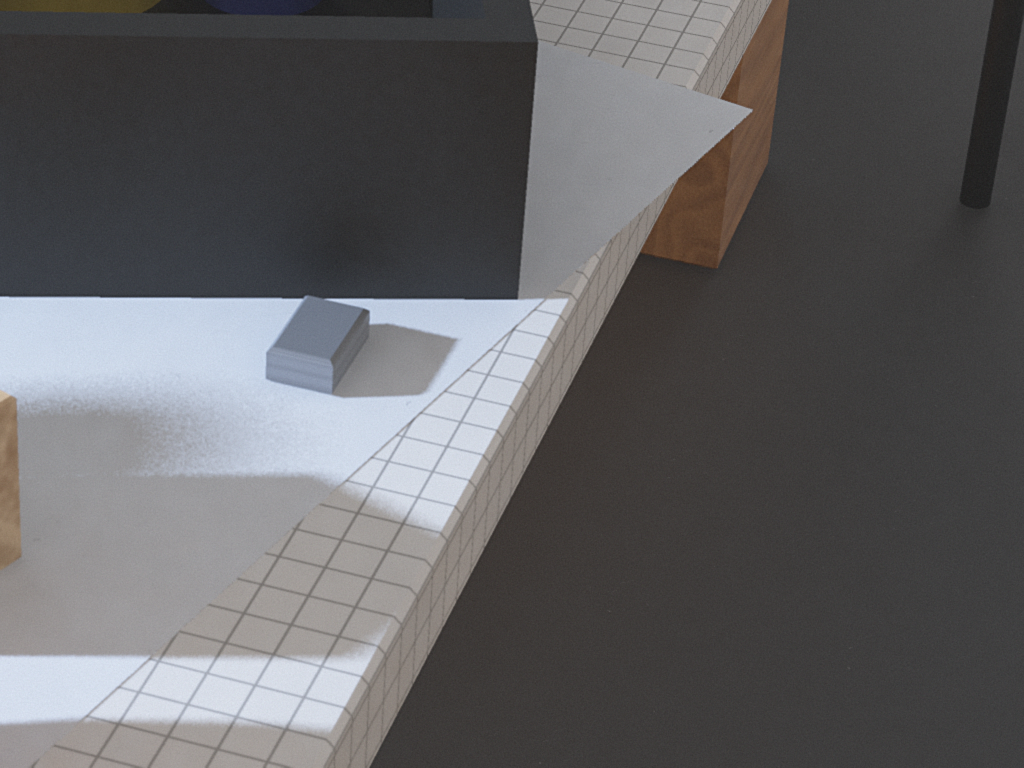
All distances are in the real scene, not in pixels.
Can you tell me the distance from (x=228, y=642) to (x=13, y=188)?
15.2cm

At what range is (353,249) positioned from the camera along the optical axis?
0.771m

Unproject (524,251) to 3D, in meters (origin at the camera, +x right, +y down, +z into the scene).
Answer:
(0.003, -0.035, 0.805)

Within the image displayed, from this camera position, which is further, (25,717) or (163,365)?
(163,365)

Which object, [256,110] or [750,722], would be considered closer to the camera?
[256,110]

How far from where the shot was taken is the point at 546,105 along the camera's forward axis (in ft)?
2.861

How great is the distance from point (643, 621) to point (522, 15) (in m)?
1.467

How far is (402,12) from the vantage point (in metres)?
0.908

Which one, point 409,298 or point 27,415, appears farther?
point 409,298

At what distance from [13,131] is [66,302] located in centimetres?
5.0

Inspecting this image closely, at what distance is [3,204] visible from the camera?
0.755 metres

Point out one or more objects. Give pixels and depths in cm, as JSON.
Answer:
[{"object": "block", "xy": [317, 345], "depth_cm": 74.2}]

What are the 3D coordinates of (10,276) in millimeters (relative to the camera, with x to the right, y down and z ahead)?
(-127, -27, 767)

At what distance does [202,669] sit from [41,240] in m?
0.154

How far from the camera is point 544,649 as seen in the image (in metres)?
2.160

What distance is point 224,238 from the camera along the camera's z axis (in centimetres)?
76.6

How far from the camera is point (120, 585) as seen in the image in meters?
0.676

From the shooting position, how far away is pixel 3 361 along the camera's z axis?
74.6 cm
